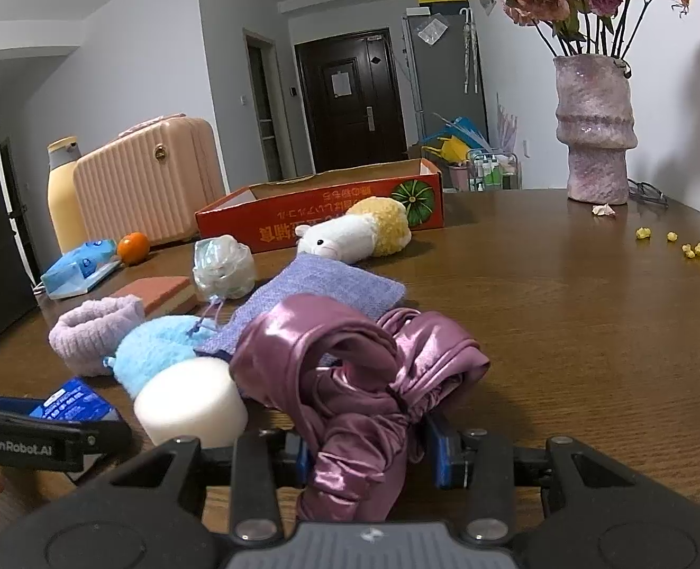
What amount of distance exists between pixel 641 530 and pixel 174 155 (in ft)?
2.422

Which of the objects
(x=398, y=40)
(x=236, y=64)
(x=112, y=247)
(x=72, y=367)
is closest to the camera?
(x=72, y=367)

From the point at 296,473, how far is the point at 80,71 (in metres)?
4.123

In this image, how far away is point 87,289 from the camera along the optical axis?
0.543m

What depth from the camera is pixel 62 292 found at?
542mm

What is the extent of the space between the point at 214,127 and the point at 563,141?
2.736 metres

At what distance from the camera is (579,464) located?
0.072m

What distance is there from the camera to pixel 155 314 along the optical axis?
1.096 feet

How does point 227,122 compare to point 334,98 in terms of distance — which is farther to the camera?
point 334,98

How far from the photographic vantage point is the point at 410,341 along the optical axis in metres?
0.127

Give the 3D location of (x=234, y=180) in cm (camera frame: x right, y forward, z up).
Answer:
(-93.1, 299.7, 84.5)

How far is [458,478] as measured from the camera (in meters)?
0.087

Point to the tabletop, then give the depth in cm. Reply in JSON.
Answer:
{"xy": [610, 342], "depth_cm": 21.2}

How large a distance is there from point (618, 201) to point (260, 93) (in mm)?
3943

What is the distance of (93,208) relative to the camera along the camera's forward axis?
0.685 meters

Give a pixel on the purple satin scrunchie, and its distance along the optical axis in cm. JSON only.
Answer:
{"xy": [357, 363], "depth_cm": 10.8}

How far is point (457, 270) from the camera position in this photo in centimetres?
35.4

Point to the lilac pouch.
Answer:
(315, 289)

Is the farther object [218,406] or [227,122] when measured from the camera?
[227,122]

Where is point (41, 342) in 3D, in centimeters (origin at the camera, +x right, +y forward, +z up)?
(-40.3, 39.0, -6.3)
